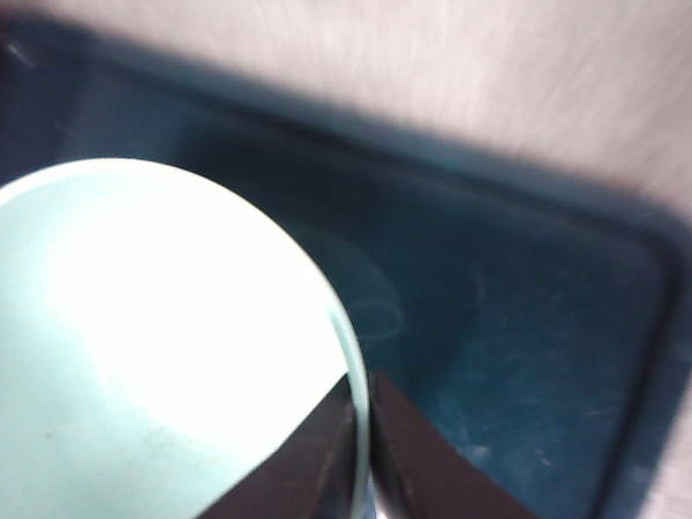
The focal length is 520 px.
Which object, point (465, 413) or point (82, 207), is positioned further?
point (465, 413)

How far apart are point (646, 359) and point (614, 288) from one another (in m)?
0.023

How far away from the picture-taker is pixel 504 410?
162 mm

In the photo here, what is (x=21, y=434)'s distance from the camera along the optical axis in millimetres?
157

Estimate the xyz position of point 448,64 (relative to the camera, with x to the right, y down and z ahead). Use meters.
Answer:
(0.033, -0.063, 0.168)

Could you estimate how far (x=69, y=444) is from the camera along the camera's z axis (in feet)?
0.536

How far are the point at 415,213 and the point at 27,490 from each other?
0.465ft

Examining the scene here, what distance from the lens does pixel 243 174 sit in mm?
177

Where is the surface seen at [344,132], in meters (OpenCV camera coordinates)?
(-0.001, -0.041, 0.169)

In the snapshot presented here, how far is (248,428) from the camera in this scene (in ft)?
0.537

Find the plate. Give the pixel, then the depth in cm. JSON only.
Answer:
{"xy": [156, 359], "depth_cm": 17.0}

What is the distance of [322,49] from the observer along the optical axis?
0.175 m

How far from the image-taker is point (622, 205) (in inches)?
6.03

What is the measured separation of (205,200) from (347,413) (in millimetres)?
69

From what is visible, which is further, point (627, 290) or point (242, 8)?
point (242, 8)

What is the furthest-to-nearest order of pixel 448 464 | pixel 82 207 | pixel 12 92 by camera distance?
pixel 12 92, pixel 82 207, pixel 448 464

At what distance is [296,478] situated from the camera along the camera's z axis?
78 millimetres

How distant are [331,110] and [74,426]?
5.09 inches
